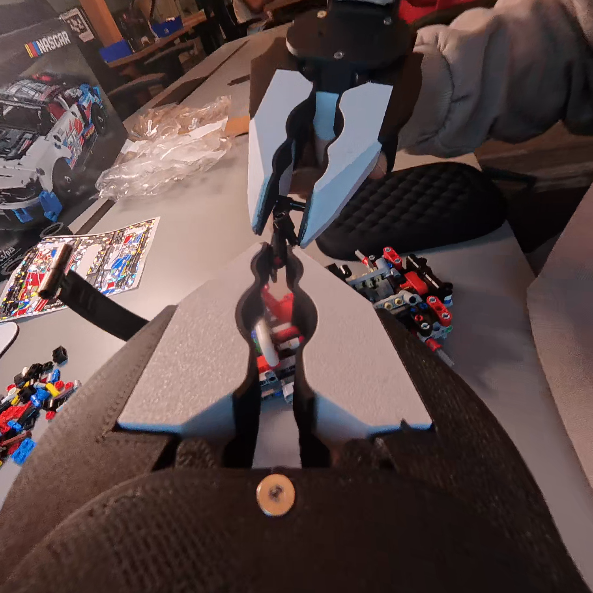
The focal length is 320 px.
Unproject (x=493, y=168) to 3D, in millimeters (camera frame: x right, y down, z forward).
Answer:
(854, -566, 1414)

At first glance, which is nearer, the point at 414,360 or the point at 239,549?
the point at 239,549

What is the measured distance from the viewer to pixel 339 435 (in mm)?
71

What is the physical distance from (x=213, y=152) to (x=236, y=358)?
0.55m

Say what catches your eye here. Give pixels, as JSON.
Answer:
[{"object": "sticker sheet", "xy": [80, 268]}]

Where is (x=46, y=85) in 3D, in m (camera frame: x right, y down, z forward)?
(-0.422, -0.356, 0.488)

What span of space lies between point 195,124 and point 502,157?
150.1cm

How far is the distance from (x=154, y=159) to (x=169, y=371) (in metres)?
0.53

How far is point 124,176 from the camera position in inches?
20.18

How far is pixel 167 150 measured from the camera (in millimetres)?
500

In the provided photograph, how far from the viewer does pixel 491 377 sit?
0.727ft

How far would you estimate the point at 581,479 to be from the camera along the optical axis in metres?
0.18

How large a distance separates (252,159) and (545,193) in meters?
0.36

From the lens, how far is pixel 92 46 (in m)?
3.20

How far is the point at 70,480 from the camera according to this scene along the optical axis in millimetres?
55

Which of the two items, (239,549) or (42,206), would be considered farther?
(42,206)

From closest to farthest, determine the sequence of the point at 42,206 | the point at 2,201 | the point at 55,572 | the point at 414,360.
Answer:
the point at 55,572, the point at 414,360, the point at 2,201, the point at 42,206

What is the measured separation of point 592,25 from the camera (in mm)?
242
